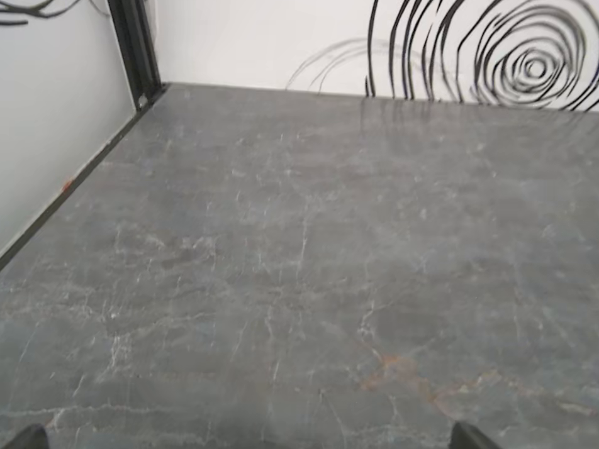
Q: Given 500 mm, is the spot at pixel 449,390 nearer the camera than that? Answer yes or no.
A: yes
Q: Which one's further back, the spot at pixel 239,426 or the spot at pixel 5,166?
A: spot at pixel 5,166
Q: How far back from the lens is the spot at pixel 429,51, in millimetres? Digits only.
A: 457
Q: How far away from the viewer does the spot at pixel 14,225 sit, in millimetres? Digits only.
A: 355
